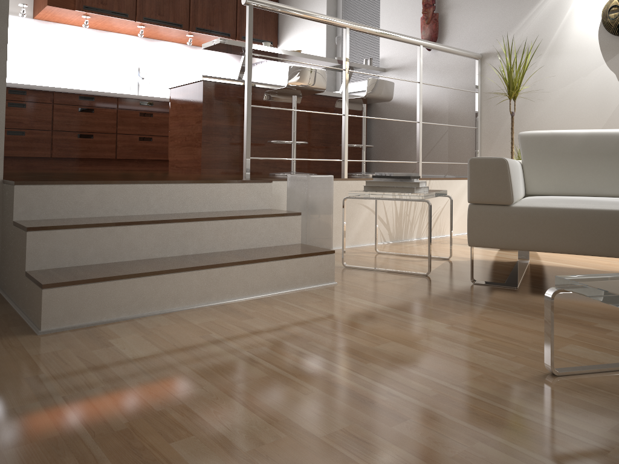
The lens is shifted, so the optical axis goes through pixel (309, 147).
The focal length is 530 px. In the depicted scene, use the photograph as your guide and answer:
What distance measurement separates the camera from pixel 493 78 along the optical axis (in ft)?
14.3

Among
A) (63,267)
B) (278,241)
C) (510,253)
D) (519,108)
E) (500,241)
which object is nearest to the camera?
(63,267)

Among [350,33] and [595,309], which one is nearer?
[595,309]

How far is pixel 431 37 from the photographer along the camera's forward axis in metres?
4.78

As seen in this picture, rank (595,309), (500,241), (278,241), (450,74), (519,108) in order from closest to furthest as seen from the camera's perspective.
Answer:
(595,309) < (500,241) < (278,241) < (519,108) < (450,74)

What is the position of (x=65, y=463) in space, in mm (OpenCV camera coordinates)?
(-427, 554, 926)

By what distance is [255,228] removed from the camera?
2415 mm

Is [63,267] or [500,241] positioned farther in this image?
[500,241]

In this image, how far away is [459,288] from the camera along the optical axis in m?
2.32

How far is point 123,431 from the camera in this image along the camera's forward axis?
1.04 meters

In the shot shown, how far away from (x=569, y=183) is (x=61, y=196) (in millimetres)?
2376

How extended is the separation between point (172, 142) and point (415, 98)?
7.45ft

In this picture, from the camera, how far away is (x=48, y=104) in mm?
5071

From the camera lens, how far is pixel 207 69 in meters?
6.84

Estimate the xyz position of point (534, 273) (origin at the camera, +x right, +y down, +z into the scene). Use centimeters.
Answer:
(114, 64, 269)

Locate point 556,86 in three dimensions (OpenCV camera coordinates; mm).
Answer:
(1843, -453, 3951)

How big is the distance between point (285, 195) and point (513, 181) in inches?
53.0

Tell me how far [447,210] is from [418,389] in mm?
2968

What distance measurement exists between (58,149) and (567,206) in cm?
458

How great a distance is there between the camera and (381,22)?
538 centimetres

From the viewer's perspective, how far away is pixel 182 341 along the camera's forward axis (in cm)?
157

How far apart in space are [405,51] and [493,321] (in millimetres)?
3634
